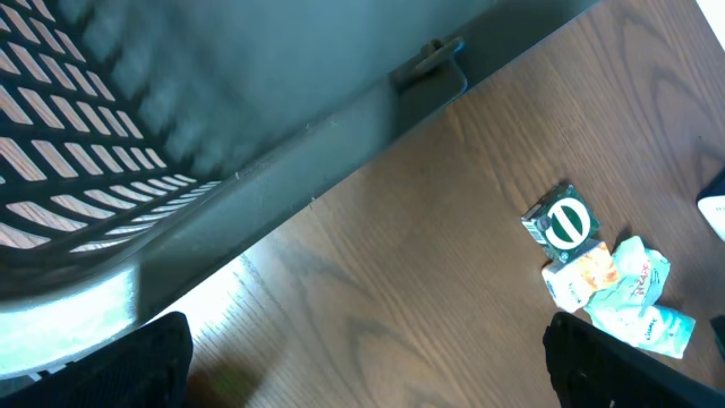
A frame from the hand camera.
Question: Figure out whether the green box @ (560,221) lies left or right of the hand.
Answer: Right.

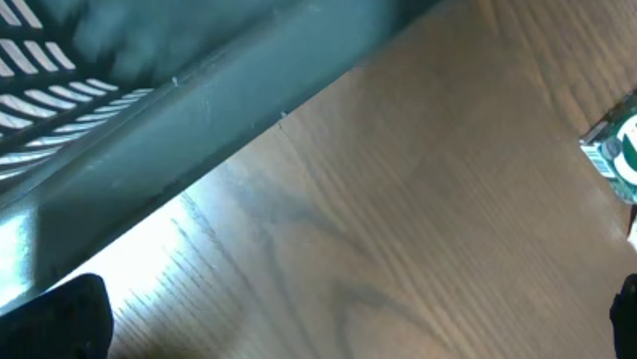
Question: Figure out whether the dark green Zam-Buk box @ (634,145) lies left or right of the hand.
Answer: Right.

